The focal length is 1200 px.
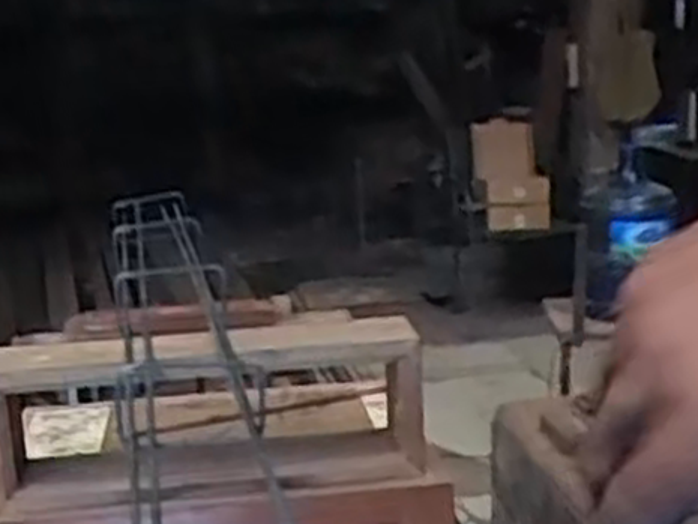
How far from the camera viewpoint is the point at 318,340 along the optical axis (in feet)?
3.98

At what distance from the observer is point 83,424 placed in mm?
1499

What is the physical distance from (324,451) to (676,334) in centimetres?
98.2

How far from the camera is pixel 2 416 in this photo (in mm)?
1208

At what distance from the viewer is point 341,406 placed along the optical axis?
4.966ft

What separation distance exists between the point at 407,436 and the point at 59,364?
37.0cm

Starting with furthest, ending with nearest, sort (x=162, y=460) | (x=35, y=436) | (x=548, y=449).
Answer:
(x=548, y=449) → (x=35, y=436) → (x=162, y=460)

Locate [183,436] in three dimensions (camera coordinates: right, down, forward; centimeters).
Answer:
(-19.9, 21.0, 143.1)

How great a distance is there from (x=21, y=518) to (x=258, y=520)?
0.806ft

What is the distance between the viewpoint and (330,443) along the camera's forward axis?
50.74 inches

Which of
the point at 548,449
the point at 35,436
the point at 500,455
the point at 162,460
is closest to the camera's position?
the point at 162,460

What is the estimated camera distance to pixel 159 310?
2.94 metres

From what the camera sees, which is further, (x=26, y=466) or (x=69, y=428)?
(x=69, y=428)

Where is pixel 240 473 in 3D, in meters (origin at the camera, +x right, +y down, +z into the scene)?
(-0.113, 0.222, 1.244)

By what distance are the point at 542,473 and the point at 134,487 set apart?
59.49 inches

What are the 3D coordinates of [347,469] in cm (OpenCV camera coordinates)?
(-0.2, 21.8, 125.5)

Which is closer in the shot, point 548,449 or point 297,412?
point 297,412

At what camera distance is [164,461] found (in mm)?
1210

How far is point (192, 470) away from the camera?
4.031 feet

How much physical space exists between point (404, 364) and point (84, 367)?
331 millimetres

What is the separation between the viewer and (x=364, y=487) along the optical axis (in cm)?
124.7

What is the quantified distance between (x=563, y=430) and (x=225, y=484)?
1.44m

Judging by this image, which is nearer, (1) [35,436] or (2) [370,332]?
(2) [370,332]
